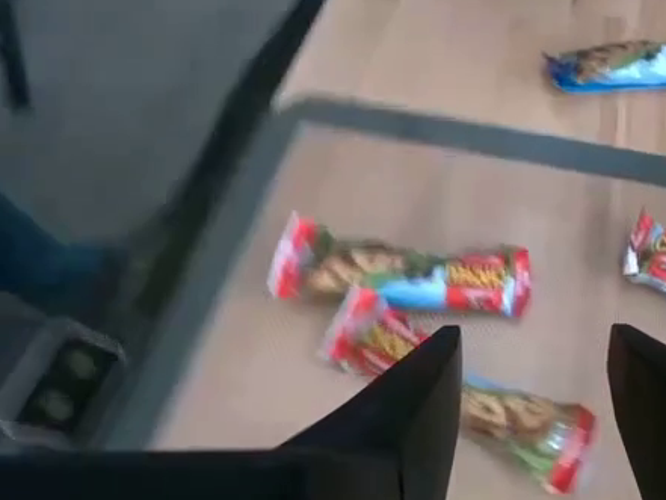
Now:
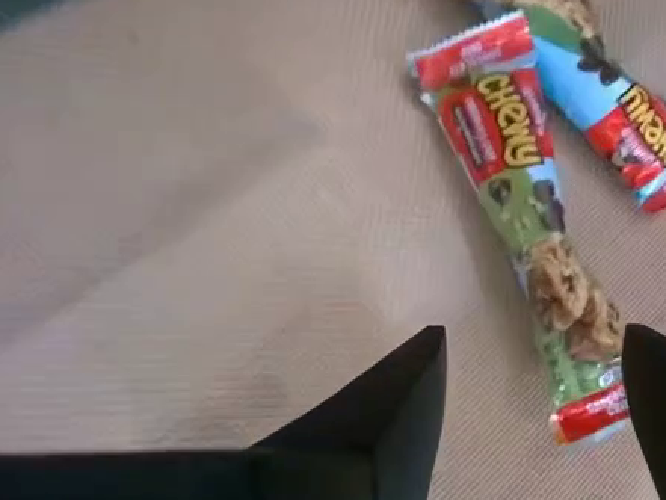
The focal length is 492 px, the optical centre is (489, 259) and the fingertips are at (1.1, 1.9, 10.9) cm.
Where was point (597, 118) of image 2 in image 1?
[443, 297]
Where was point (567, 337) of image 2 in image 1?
[513, 439]
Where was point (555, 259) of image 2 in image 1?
[469, 402]
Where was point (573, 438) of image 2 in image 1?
[570, 489]
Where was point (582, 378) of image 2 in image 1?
[543, 454]
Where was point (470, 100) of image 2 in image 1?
[366, 351]
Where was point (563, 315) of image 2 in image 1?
[498, 428]
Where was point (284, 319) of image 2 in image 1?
out of view
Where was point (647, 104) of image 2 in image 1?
[462, 268]
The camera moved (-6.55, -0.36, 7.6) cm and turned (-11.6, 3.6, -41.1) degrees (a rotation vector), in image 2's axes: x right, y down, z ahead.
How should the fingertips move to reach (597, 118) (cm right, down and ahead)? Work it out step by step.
In image 1: (443, 297)
Lens distortion: small
With the camera's turn undone = (443, 297) rotated by (11.6, -3.6, 41.1) degrees = (434, 154)
Parallax in x = 434 − 597 = -163 px
Pixels from centre = 434 − 489 = -55 px
Depth = (focal length × move right − pixels from centre × move ahead) / parallax = (492 × (-6.55) − (-55) × 7.6) / (-163) = (-3222.6 − (-418)) / (-163) = -2804.6 / (-163) = 17.2 cm
Right of the camera = (x − centre x) × depth / focal length = (597 − 489) × 17.2 / 492 = 3.8 cm
Down from the camera = (y − centre y) × depth / focal length = (118 − 259) × 17.2 / 492 = -4.9 cm
Offset = (right, down, depth) − fingertips = (3.8, -4.9, 17.2) − (1.1, 1.9, 10.9) = (2.7, -6.8, 6.3) cm
If I closed now, would that point be between the fingertips? no
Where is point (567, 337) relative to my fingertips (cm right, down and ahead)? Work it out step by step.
In image 1: (513, 439)
Lens distortion: small
With the camera's turn undone = (513, 439) rotated by (11.6, -3.6, 41.1) degrees = (399, 304)
Parallax in x = 399 − 567 = -168 px
Pixels from centre = 399 − 489 = -90 px
Depth = (focal length × move right − pixels from centre × move ahead) / parallax = (492 × (-6.55) − (-90) × 7.6) / (-168) = (-3222.6 − (-684)) / (-168) = -2538.6 / (-168) = 15.1 cm
Right of the camera = (x − centre x) × depth / focal length = (567 − 489) × 15.1 / 492 = 2.4 cm
Down from the camera = (y − centre y) × depth / focal length = (337 − 259) × 15.1 / 492 = 2.4 cm
Offset = (right, down, depth) − fingertips = (2.4, 2.4, 15.1) − (1.1, 1.9, 10.9) = (1.3, 0.5, 4.2) cm
If I closed now, would that point be between the fingertips? no
